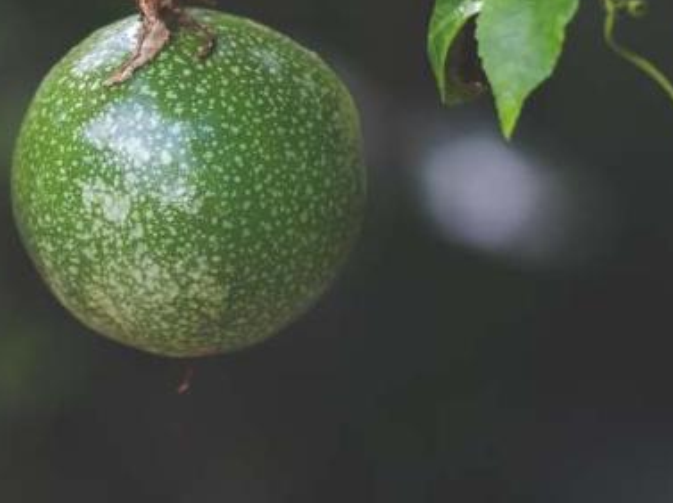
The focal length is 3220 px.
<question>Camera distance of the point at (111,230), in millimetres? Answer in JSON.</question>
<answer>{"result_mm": 560}</answer>
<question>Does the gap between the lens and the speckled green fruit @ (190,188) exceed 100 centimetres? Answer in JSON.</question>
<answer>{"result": false}</answer>
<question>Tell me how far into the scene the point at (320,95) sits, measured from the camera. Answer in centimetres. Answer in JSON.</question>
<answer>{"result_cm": 57.3}</answer>
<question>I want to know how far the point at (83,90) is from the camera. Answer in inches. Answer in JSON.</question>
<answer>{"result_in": 22.6}</answer>
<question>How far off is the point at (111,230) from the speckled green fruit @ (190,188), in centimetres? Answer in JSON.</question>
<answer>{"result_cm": 1.6}</answer>
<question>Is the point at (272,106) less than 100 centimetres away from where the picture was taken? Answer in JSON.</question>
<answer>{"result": true}</answer>
